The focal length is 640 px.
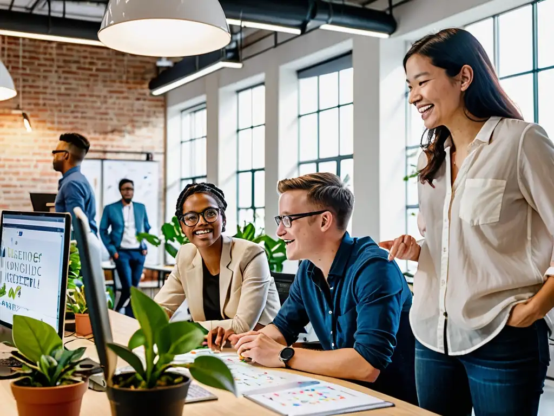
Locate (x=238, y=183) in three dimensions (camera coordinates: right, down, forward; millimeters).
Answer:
(-569, -362, 9406)

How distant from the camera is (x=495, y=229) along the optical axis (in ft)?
5.20

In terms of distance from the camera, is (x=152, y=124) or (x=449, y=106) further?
(x=152, y=124)

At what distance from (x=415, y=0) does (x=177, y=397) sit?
222 inches

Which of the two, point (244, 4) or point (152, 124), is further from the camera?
point (152, 124)

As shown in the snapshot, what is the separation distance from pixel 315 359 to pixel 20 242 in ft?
2.97

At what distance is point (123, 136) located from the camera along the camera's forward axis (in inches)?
410

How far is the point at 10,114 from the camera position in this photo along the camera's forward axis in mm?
9539

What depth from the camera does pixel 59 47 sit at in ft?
32.5

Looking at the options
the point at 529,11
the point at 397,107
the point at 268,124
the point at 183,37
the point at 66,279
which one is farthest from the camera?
the point at 268,124

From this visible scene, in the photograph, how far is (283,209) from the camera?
6.97 ft

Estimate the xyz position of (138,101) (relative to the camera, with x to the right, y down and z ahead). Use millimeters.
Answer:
(-2291, -1762, 10594)

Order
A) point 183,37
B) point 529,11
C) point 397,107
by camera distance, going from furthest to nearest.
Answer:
point 397,107 > point 529,11 > point 183,37

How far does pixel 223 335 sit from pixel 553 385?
3496 millimetres

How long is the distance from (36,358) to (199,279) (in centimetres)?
161

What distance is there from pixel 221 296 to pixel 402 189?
3.97 m

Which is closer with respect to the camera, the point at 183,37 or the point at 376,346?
the point at 376,346

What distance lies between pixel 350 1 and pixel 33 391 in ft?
21.1

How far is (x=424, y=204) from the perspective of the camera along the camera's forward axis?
70.8 inches

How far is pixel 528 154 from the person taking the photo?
1.55m

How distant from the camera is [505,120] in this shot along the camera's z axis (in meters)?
1.64

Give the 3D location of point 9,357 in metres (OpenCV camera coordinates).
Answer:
(-0.81, 0.45, 1.94)

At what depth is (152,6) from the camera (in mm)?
1961
